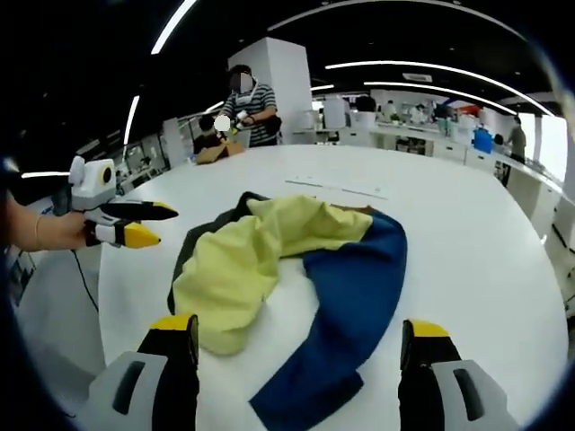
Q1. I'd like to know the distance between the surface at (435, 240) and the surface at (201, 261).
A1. 0.326 meters.

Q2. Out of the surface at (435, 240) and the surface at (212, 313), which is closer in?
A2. The surface at (212, 313).

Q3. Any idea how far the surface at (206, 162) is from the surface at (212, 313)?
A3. 1.260 meters.

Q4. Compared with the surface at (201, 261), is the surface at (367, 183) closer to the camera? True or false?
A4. False.

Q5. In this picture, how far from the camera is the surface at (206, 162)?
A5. 1.156 meters.

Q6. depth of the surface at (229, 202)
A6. 0.464 meters.

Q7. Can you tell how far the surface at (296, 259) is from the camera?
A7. 0.251 meters.

